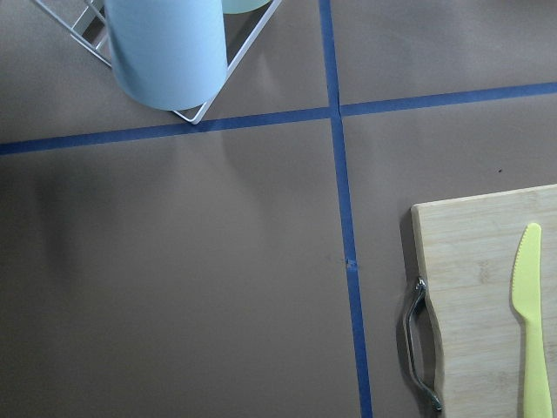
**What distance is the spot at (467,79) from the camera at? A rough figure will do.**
14 inches

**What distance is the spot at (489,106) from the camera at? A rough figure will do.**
14 inches

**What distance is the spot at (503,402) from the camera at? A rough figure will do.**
13 inches

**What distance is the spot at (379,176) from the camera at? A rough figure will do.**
14 inches

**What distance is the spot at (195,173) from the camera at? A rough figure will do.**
14 inches

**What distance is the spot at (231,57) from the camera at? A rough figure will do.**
14 inches

